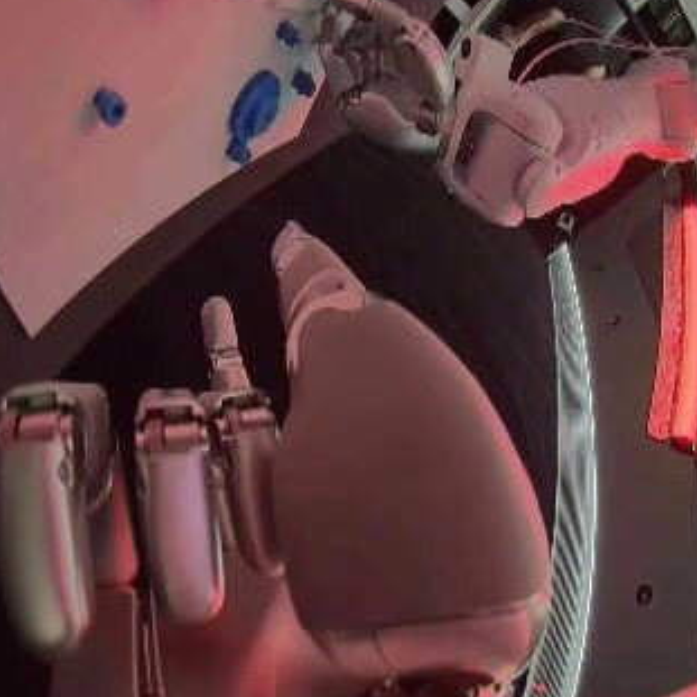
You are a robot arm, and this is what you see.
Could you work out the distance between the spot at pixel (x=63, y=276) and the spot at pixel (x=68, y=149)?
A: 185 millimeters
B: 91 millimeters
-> B
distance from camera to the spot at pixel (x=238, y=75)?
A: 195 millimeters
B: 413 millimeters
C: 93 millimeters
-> A
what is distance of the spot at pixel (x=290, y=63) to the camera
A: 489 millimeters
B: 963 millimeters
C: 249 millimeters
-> C
